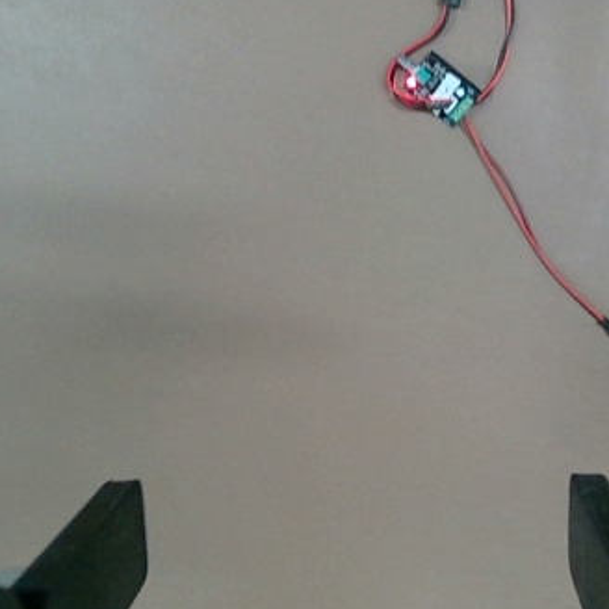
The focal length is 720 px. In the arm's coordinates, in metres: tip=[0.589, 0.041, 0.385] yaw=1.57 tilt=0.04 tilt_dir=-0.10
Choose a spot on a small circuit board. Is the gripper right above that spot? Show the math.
Small circuit board: at (435, 82)
Going straight down, the gripper lands at: (396, 238)
Gap right in the picture: about 0.032 m
Gap up in the picture: about 0.118 m
Picture right, in the arm's axes = (cos(yaw), sin(yaw)) = (cos(1.57), sin(1.57)) = (0.001, 1.000)
Picture up, in the arm's axes = (-sin(yaw), cos(yaw)) = (-1.000, 0.001)
Move = gap right * picture right + gap up * picture up = 0.032 * (0.001, 1.000) + 0.118 * (-1.000, 0.001) = (-0.118, 0.032) m
Target = tip + move = (0.589, 0.041) + (-0.118, 0.032) = (0.471, 0.073) m
Distance to move = sqrt((-0.118)^2 + 0.032^2) = 0.122 m
Lined up (within 0.02 m)? 0.122 >= 0.02, so no
